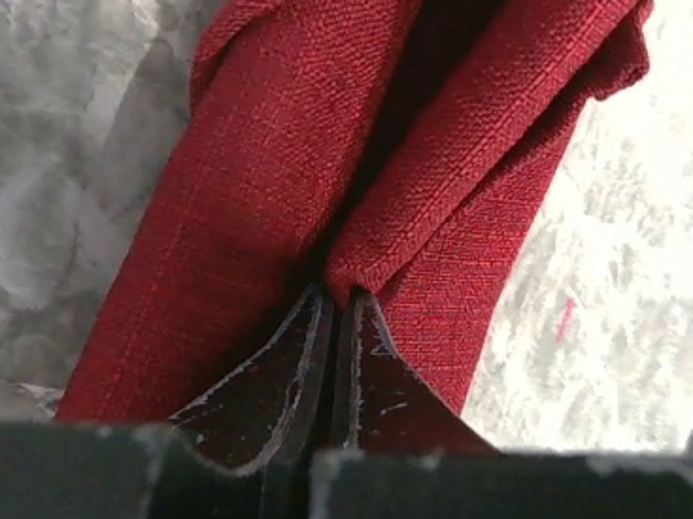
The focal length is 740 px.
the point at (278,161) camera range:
0.118 meters
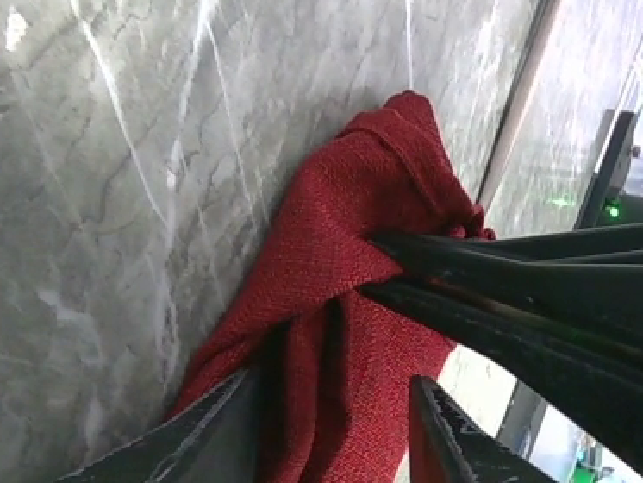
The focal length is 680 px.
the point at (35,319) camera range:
0.106 meters
